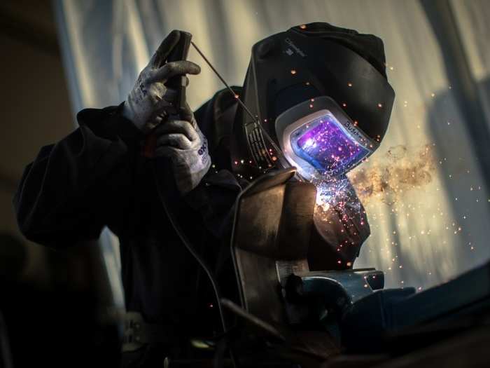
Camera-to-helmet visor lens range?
approx. 137cm
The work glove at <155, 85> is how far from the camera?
approx. 125cm
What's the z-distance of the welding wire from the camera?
approx. 136cm
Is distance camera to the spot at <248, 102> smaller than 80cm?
nope
